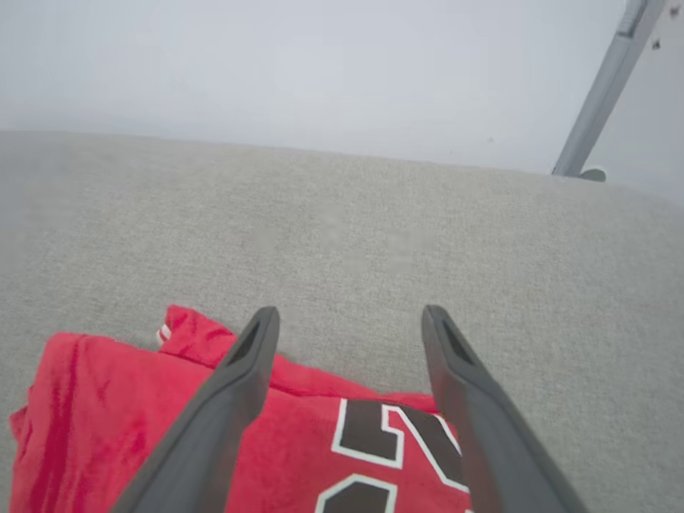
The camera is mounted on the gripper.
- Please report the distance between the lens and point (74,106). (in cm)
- The depth is 59.8 centimeters.
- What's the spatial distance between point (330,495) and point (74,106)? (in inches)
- Around 29.3 inches.
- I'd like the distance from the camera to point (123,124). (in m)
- I'd estimate 0.607 meters.
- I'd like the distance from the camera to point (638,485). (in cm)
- It's roughly 17.4 centimeters from the lens.
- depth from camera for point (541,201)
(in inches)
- It's about 12.9 inches away.
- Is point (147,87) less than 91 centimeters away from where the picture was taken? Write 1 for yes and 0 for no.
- 1
